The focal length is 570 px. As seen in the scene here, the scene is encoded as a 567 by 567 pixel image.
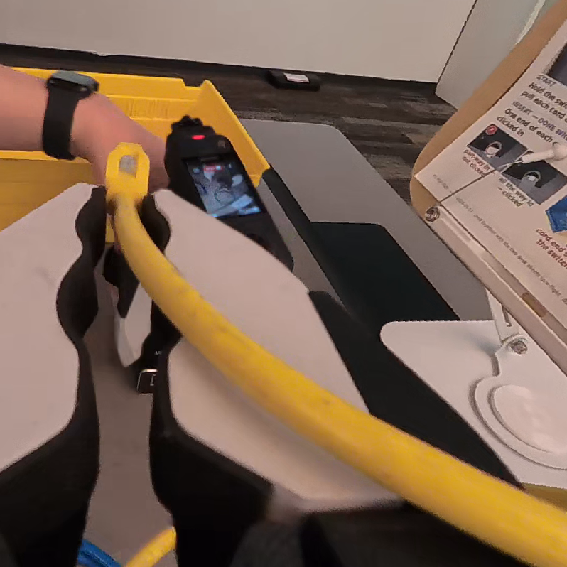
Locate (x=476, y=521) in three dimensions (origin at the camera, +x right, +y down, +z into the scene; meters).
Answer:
(0.017, 0.023, 0.065)

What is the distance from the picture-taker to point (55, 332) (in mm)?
82

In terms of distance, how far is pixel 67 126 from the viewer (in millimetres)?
398

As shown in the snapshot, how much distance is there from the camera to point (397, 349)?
570mm

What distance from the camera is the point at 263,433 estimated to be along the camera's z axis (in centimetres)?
7.6

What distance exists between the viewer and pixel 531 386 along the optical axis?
1.912 feet

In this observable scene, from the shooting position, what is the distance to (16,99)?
0.39 m

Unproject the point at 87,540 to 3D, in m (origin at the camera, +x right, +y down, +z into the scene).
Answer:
(-0.119, 0.153, 0.336)

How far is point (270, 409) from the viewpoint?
7.6 cm

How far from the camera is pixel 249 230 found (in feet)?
1.03

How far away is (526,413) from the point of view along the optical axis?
1.796 feet
